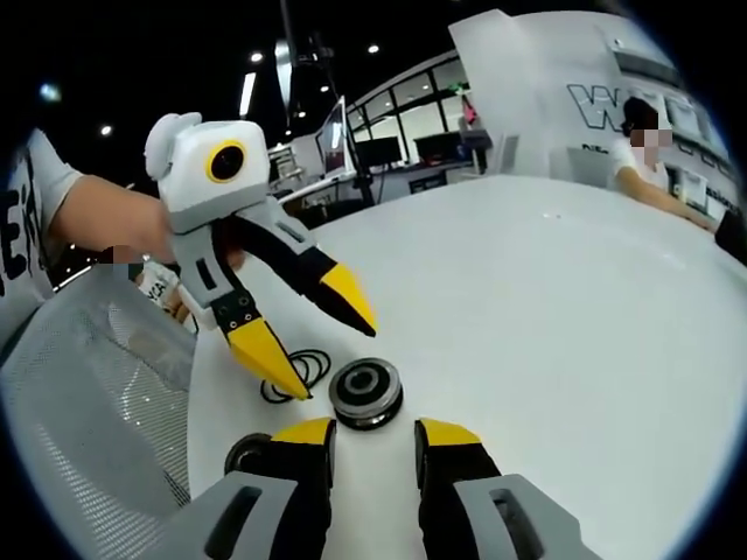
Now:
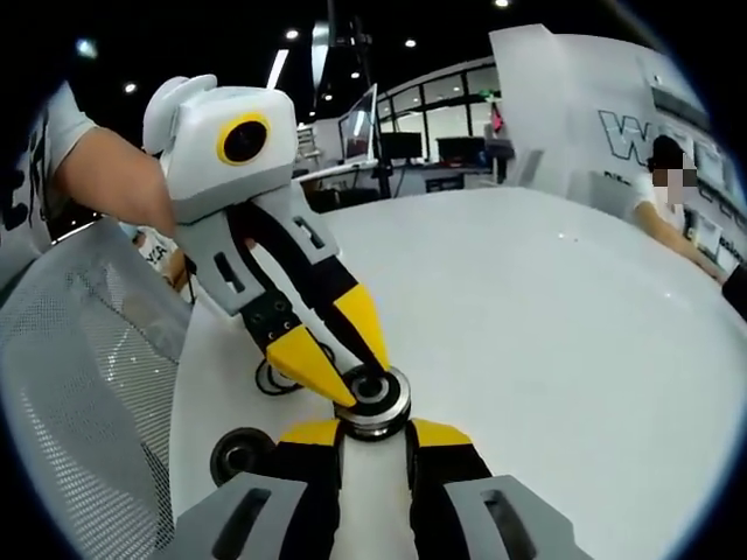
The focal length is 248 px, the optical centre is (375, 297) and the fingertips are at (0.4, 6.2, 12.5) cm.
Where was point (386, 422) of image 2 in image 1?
[378, 411]
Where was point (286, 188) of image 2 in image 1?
[265, 200]
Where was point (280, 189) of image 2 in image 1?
[261, 203]
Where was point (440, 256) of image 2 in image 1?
[425, 252]
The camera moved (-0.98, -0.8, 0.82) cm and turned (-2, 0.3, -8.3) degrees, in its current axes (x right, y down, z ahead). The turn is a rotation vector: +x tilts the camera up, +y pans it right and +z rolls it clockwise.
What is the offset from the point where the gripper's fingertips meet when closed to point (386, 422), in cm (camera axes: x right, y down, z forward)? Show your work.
Match in image 1: (378, 411)
Lens distortion: too large to triangulate
Estimated depth ≈ 10.8 cm
Right of the camera ≈ 0.5 cm
Down from the camera ≈ 6.0 cm
From the fingertips = (right, down, depth) − fingertips = (0.5, 6.0, 10.8) − (0.4, 6.2, 12.5) = (0.1, -0.2, -1.7) cm
Between the fingers? yes
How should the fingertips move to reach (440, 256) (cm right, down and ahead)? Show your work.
Match in image 1: (425, 252)
Lens distortion: small
Corrected for the turn = (425, 252) rotated by (2, -0.3, 8.3) degrees = (431, 251)
Shift in x = 431 − 440 = -9 px, too small to triangulate
Estimated depth ≈ 28.9 cm
Right of the camera ≈ 7.8 cm
Down from the camera ≈ -5.0 cm
From the fingertips = (right, down, depth) − fingertips = (7.8, -5.0, 28.9) − (0.4, 6.2, 12.5) = (7.4, -11.2, 16.4) cm
Between the fingers? no
